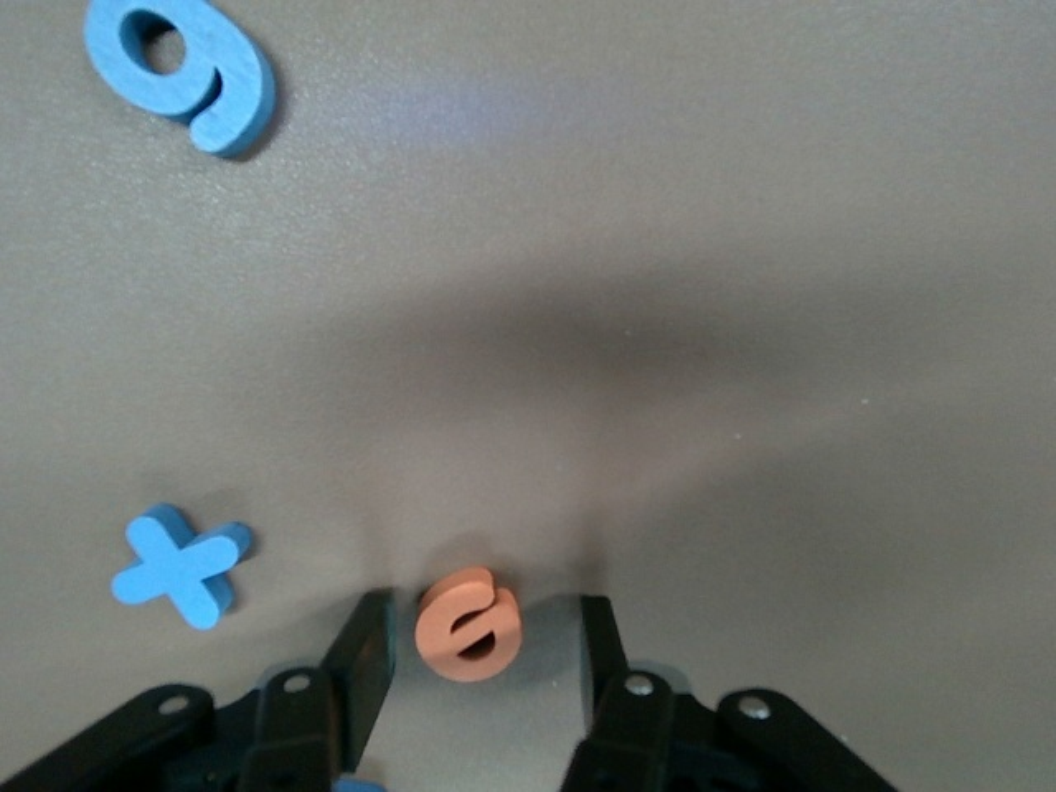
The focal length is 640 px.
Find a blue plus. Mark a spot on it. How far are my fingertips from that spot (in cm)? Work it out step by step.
Where the fingertips would meet: pixel (490, 631), depth ~ 16.4 cm
Blue plus: pixel (182, 568), depth ~ 14.2 cm
Forward = object depth - fingertip depth = 14.2 - 16.4 = -2.2 cm
Right of the fingertips ~ -6.8 cm
Down from the fingertips ~ -2.2 cm
Total distance = sqrt(forward**2 + right**2 + down**2) = sqrt((-2.2)**2 + (-6.8)**2 + (-2.2)**2) = 7.5 cm
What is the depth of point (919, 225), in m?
0.144
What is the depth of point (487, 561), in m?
0.156
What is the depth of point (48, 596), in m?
0.150
